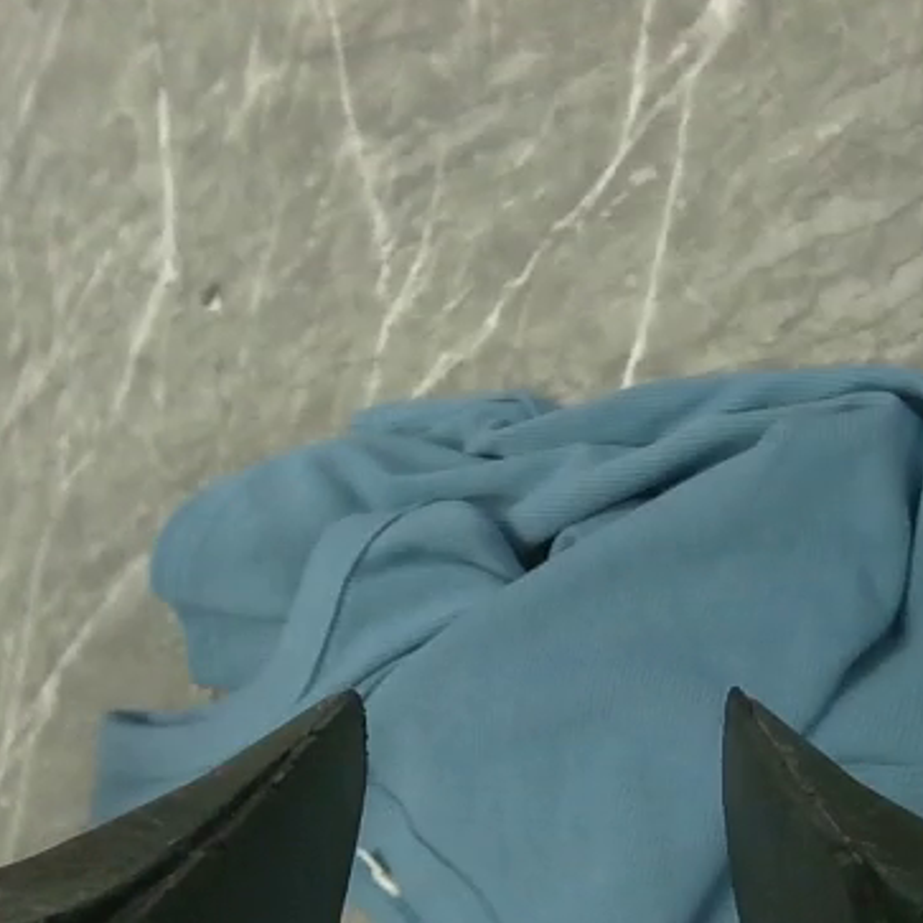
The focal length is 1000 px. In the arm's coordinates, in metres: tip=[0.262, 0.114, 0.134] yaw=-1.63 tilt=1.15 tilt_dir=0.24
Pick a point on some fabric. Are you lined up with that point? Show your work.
Fabric: pixel (540, 583)
Spot straight below the gripper: (833, 750)
Error right in the picture ~ -0.062 m
Error up in the picture ~ 0.042 m
Picture right, in the arm's axes = (cos(yaw), sin(yaw)) = (cos(-1.63), sin(-1.63)) = (-0.059, -0.998)
Picture up, in the arm's axes = (-sin(yaw), cos(yaw)) = (0.998, -0.059)
Move = error right * picture right + error up * picture up = -0.062 * (-0.059, -0.998) + 0.042 * (0.998, -0.059) = (0.046, 0.059) m
Goal = tip + move = (0.262, 0.114) + (0.046, 0.059) = (0.308, 0.173) m
Distance to move = sqrt(0.046**2 + 0.059**2) = 0.075 m
Lined up (within 0.02 m)? 0.075 >= 0.02, so no
